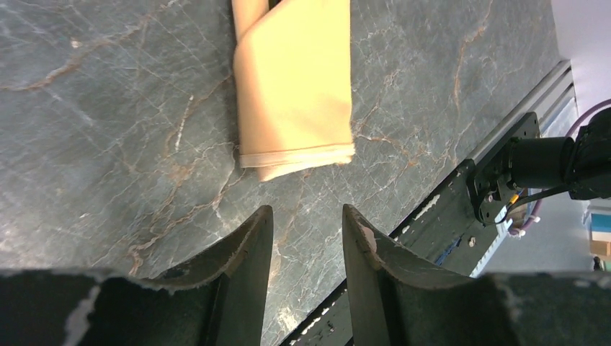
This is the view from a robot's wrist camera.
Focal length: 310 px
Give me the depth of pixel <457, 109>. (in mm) Pixel <457, 109> sits about 339 mm away.
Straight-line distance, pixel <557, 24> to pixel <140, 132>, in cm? 66.4 cm or so.
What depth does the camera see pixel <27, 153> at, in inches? Around 5.4 in.
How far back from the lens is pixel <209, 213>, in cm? Estimated at 18.4 cm.
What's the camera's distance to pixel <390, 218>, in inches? Approximately 11.0 in.
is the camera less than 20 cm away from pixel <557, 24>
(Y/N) N
